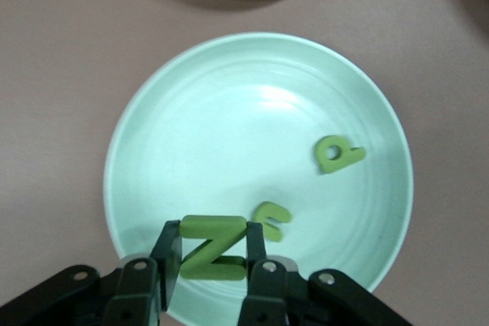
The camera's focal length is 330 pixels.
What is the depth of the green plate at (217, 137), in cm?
21.4
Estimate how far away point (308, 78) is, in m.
0.229
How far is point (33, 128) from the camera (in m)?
0.226
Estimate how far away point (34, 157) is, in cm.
22.6
